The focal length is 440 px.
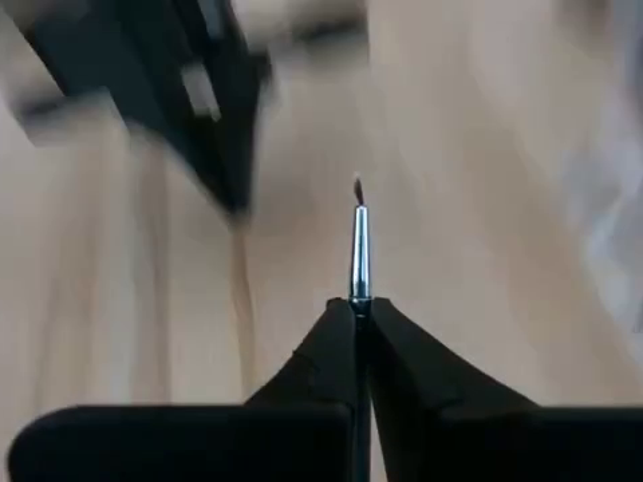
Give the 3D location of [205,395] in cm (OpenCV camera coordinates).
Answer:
(-5.6, 7.4, 20.5)

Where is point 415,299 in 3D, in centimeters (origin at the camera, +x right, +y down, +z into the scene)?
(4.8, 3.0, 22.0)

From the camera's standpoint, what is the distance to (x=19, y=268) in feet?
0.846

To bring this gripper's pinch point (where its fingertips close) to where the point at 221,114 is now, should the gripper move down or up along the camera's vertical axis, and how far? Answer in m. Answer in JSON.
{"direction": "up", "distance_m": 0.082}

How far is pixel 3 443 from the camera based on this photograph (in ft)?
0.660

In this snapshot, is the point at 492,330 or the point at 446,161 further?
the point at 446,161

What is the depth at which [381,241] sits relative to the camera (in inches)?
9.64

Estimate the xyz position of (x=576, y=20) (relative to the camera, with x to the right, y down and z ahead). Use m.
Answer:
(0.188, -0.162, 0.317)

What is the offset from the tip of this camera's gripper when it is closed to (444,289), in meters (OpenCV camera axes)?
(0.054, 0.006, 0.113)

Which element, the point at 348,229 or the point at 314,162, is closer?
the point at 348,229

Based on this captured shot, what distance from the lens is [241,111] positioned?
22.1 cm

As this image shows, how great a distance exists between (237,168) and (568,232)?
179mm

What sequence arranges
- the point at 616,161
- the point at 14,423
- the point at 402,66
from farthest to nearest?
the point at 402,66, the point at 616,161, the point at 14,423

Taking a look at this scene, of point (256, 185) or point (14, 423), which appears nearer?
point (14, 423)

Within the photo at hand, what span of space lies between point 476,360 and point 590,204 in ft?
0.374

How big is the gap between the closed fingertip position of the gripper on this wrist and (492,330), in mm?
125

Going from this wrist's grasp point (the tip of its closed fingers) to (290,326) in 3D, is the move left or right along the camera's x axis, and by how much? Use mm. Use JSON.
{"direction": "left", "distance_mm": 25}

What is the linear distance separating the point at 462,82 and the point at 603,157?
0.331 feet

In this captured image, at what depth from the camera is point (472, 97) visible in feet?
0.956

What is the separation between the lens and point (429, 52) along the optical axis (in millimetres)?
314

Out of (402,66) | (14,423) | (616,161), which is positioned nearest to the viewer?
(14,423)

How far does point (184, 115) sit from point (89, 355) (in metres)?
0.133

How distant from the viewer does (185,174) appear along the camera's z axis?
0.923 feet

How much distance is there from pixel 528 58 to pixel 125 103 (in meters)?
0.267

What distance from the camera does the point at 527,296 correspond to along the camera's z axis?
8.43 inches

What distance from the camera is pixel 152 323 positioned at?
0.228m
